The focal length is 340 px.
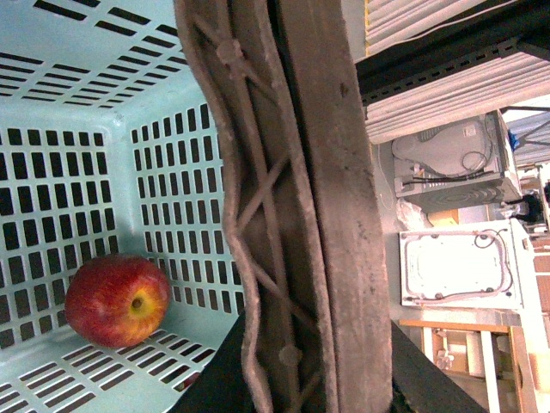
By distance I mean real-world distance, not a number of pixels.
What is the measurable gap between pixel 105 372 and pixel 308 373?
0.25m

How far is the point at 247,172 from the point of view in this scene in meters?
0.08

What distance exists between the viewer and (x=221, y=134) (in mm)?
79

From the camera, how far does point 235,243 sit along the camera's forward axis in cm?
7.7

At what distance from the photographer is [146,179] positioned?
0.33 meters

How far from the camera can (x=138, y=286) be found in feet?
0.89

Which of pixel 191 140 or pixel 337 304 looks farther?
pixel 191 140

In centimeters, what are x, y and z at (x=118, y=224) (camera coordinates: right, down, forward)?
(-15.2, 1.4, 33.3)

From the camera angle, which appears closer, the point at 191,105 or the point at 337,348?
the point at 337,348

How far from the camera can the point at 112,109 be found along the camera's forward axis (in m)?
0.31

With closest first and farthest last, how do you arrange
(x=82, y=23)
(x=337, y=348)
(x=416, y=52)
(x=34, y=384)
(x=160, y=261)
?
(x=337, y=348) → (x=82, y=23) → (x=34, y=384) → (x=160, y=261) → (x=416, y=52)

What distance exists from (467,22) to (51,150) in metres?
0.67

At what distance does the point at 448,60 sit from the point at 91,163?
2.099ft

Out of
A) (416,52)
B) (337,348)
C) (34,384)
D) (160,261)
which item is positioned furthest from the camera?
(416,52)

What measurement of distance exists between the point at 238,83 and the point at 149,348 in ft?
0.92

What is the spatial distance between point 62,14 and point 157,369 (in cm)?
24.1

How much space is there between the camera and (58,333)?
0.29 metres

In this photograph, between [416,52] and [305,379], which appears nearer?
[305,379]

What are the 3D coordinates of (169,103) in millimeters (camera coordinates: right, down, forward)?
(-92, -93, 299)

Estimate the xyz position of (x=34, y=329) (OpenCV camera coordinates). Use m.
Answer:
(-0.197, 0.098, 0.279)

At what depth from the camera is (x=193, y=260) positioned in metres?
0.31

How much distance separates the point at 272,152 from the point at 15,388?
288mm

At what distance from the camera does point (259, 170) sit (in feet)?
0.25
